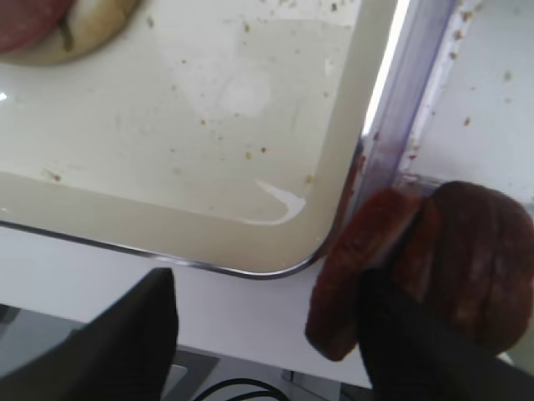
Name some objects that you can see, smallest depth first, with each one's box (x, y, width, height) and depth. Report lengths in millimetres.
- brown sausage: [424, 182, 74, 158]; 108 mm
- brown sausage: [478, 191, 56, 163]; 110 mm
- brown sausage: [392, 200, 51, 102]; 112 mm
- brown sausage: [305, 189, 116, 172]; 118 mm
- red round object: [0, 0, 74, 53]; 121 mm
- cream metal tray: [0, 0, 397, 277]; 159 mm

